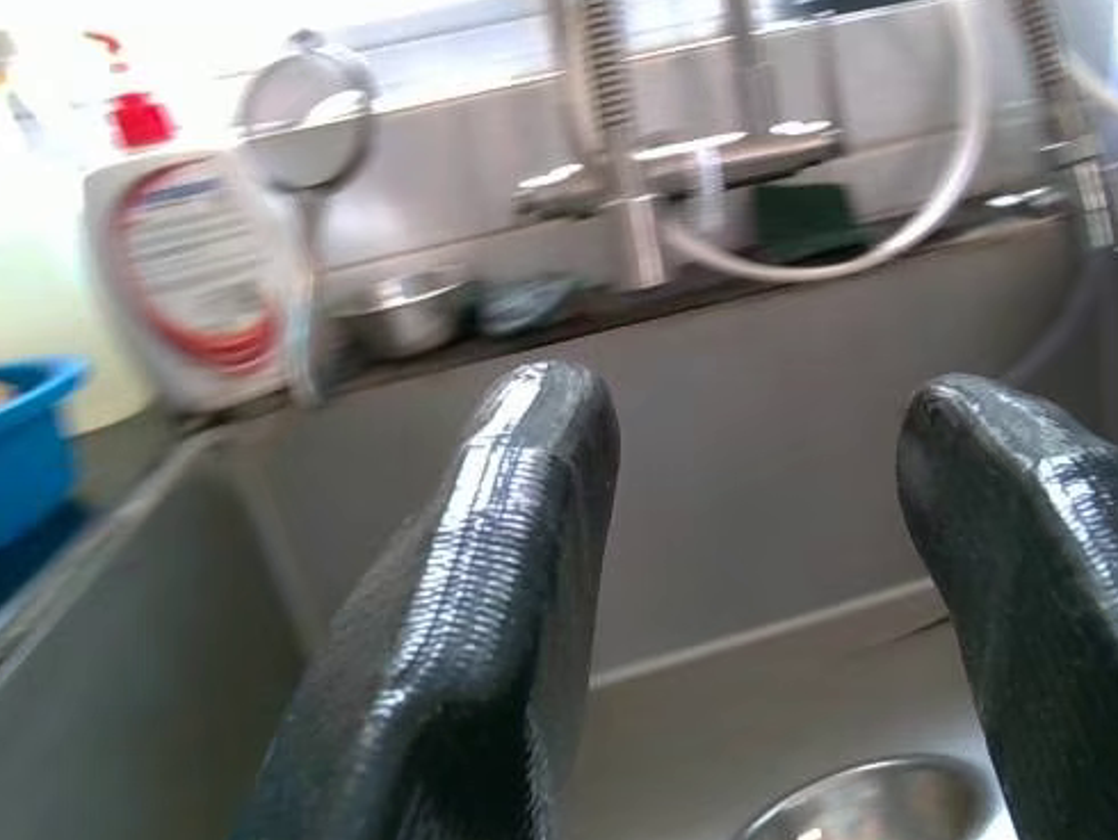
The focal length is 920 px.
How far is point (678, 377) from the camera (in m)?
0.53
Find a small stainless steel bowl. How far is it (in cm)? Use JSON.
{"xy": [884, 832], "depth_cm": 44.7}
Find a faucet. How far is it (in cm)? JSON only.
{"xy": [619, 181], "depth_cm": 32.7}
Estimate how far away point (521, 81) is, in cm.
53.4
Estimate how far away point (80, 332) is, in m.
0.48
